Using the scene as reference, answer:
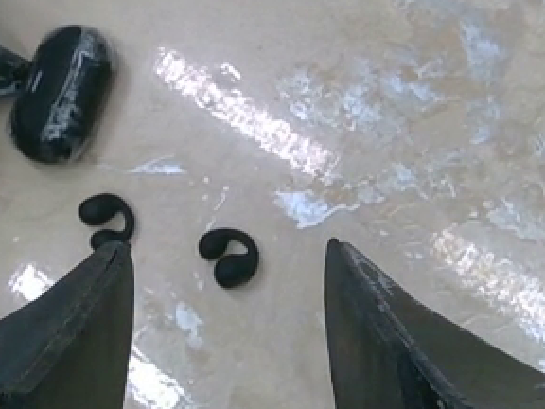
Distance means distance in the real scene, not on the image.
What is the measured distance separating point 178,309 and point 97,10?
0.503ft

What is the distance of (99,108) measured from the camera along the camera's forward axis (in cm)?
33.9

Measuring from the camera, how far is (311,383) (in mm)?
303

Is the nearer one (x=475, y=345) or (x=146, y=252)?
(x=475, y=345)

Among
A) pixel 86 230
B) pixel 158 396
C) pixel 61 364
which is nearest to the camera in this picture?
pixel 61 364

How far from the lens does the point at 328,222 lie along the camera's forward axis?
31.6 centimetres

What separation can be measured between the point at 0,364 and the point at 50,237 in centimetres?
26.4

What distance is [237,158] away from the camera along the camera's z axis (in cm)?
32.9

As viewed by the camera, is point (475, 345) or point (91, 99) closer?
point (475, 345)

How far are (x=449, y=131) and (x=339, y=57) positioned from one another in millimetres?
58

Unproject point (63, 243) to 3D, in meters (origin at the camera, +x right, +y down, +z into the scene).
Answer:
(-0.096, 0.018, 0.336)

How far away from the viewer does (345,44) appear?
0.332 m

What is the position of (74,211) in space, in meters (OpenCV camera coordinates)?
(-0.091, 0.003, 0.339)

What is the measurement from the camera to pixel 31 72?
13.09 inches

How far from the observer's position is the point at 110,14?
1.174 ft

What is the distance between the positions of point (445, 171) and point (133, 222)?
136 mm

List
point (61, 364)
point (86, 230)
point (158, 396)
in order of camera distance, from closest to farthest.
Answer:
point (61, 364)
point (158, 396)
point (86, 230)

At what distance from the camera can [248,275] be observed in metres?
0.312

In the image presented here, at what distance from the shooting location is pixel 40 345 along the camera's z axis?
0.091m

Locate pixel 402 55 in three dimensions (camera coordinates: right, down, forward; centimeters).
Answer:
(5.6, -6.5, 32.6)

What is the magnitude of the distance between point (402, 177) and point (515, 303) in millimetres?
67

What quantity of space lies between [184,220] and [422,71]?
0.401 feet
